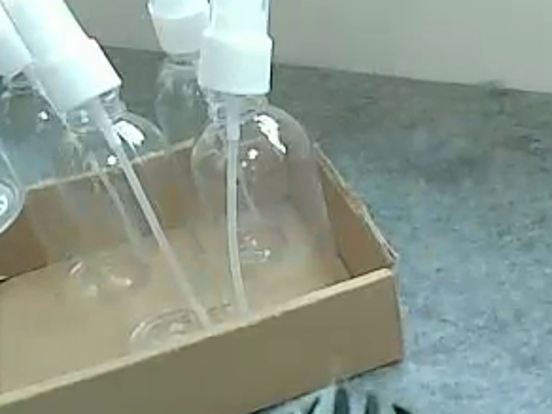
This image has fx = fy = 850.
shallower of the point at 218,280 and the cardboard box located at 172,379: The cardboard box located at 172,379
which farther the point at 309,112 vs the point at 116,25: The point at 116,25
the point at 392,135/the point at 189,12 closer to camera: The point at 189,12
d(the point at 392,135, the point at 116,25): 29 centimetres
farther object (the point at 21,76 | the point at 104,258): The point at 104,258
